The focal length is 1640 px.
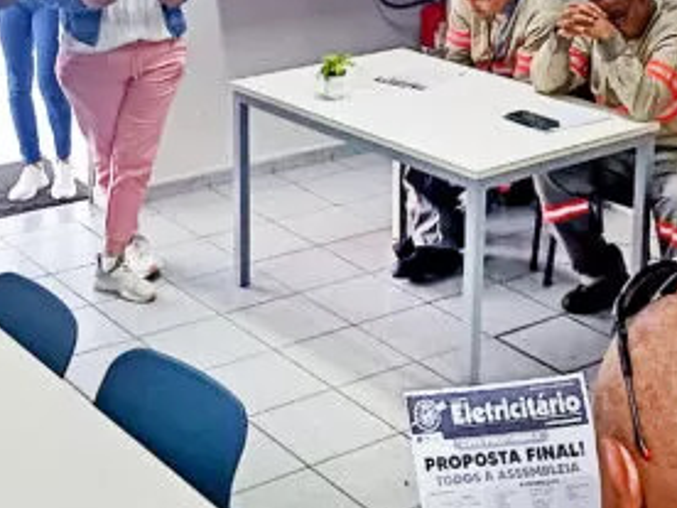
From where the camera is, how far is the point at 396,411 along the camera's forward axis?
5.17 meters

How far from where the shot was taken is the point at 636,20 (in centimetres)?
553

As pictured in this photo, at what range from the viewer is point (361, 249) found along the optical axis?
21.5 ft

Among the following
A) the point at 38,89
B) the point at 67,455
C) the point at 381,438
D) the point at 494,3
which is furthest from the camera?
the point at 38,89

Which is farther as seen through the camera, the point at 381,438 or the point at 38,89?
the point at 38,89

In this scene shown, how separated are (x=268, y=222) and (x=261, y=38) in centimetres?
94

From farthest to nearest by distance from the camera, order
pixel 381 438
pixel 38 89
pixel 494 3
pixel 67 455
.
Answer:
pixel 38 89 → pixel 494 3 → pixel 381 438 → pixel 67 455

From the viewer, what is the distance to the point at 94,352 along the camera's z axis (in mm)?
5533

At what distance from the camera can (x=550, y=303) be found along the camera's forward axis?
19.7ft

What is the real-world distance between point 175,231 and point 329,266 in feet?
2.47

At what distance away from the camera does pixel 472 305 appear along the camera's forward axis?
203 inches

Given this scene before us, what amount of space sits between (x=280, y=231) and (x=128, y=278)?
939mm

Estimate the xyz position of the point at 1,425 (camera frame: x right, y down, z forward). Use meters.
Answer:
(-0.67, 0.34, 3.23)

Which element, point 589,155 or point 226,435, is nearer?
point 226,435

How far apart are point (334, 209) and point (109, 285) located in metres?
1.32

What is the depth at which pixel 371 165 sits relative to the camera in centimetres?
761

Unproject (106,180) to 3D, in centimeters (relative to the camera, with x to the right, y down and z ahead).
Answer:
(-87, -28, 612)

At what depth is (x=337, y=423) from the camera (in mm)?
5073

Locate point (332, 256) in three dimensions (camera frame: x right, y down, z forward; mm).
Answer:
(-26, 9, 6466)

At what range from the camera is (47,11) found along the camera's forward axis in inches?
267

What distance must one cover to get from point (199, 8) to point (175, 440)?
4.03 metres

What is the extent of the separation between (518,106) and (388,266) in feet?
3.36
